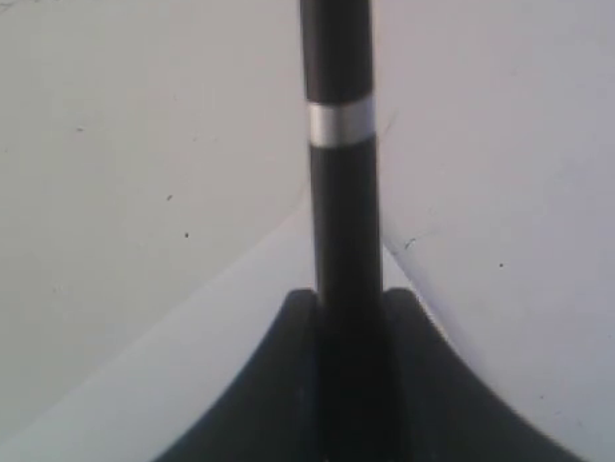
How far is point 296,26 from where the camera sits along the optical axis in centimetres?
32.2

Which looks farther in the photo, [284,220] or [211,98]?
[211,98]

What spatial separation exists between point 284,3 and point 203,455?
0.953 ft

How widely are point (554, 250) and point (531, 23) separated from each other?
9.9 cm

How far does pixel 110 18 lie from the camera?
1.238ft

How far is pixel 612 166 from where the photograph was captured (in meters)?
0.245

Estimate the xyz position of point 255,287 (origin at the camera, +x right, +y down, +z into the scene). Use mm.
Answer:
(-23, 25, 297)

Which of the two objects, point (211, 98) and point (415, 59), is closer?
point (415, 59)

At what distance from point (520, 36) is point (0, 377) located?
0.296 metres

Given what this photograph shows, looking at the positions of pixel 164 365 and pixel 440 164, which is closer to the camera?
pixel 440 164

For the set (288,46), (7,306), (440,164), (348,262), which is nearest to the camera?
(348,262)

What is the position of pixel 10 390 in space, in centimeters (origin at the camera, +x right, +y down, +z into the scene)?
(-14.4, 7.7, 34.0)

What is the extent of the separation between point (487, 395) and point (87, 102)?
1.092 feet

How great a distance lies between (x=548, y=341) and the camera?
0.793 ft

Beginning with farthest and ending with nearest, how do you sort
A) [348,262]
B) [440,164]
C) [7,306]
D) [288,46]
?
[7,306], [288,46], [440,164], [348,262]

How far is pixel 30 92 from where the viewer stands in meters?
0.389

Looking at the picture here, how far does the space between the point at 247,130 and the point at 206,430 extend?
0.251 meters

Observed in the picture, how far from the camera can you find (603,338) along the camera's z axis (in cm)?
23.4

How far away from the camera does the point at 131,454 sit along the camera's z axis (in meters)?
0.303

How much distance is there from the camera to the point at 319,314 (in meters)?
0.102

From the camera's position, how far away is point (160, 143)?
0.340 metres

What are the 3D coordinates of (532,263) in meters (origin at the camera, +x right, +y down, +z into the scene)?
(0.086, 0.012, 0.250)

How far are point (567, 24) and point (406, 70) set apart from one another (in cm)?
7.0
